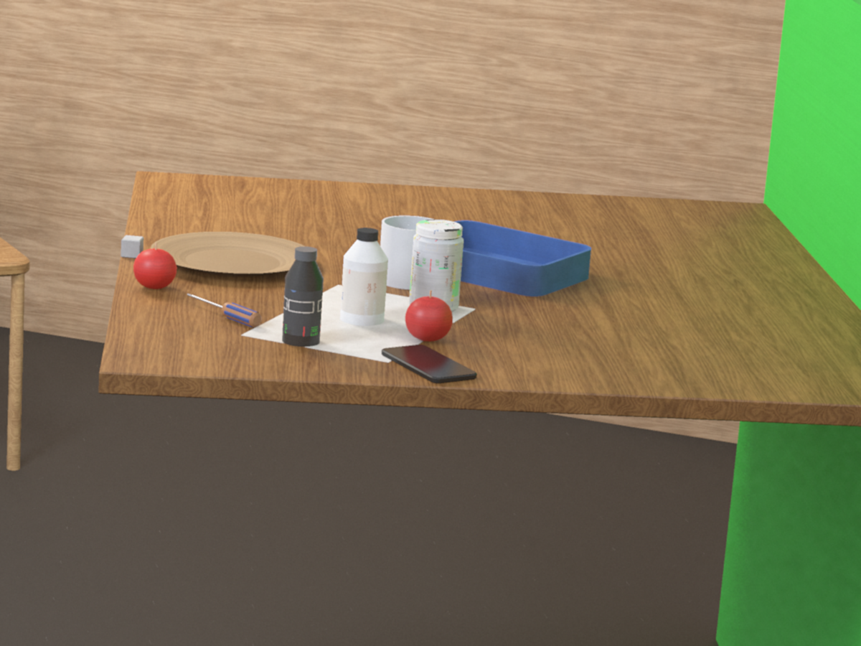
The tray at (521, 250) and the spot at pixel (88, 87): how much farther off is the second one? Answer in a sentence.
The spot at pixel (88, 87) is farther by 7.2 feet.

The cube at (131, 246) and the spot at pixel (128, 460): how much farther off is the second one? Answer in a sentence.
The spot at pixel (128, 460) is farther by 5.4 feet.

how far away is the phone at (429, 364) from the tray at (521, 250)
Tell me briefly.
Around 2.1 feet.

